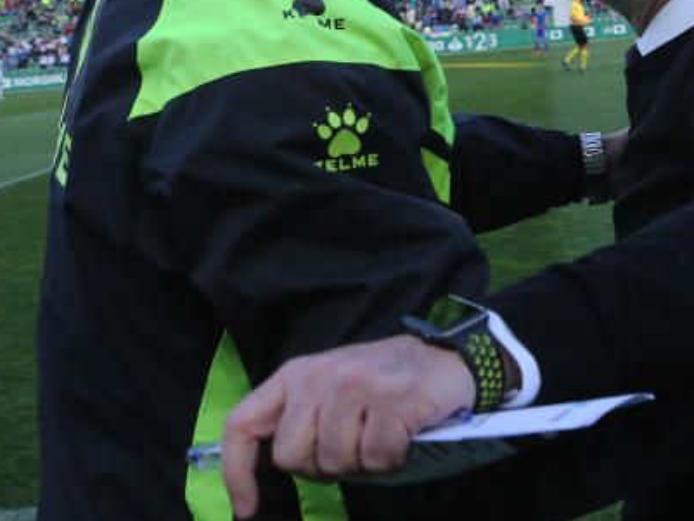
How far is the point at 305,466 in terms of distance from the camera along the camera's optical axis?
1.14 meters

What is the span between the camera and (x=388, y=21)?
136 cm

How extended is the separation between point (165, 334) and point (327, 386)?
0.30 m

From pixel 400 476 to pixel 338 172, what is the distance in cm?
26

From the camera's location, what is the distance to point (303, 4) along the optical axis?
1307mm

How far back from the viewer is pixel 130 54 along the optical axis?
1.33 metres

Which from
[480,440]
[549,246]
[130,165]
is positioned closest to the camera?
[480,440]

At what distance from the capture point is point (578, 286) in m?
1.23

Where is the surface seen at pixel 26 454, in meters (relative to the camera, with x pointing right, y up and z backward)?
(-1.36, -0.82, -6.35)

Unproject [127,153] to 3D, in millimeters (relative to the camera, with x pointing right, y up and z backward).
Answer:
(-201, 99, -1331)

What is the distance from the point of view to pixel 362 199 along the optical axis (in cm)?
122

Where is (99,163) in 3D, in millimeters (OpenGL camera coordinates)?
(-232, 92, -1369)

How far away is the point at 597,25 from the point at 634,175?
44.5 metres

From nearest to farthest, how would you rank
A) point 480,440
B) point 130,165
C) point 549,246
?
point 480,440
point 130,165
point 549,246

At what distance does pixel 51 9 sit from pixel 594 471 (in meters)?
53.5

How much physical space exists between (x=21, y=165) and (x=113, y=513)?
18.5 meters

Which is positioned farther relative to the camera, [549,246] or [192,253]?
[549,246]

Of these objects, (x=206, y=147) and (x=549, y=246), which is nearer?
(x=206, y=147)

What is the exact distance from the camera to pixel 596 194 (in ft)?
7.97

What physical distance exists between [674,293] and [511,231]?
9.66 m

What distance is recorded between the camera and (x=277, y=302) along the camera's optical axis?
48.7 inches

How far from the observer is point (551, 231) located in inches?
420
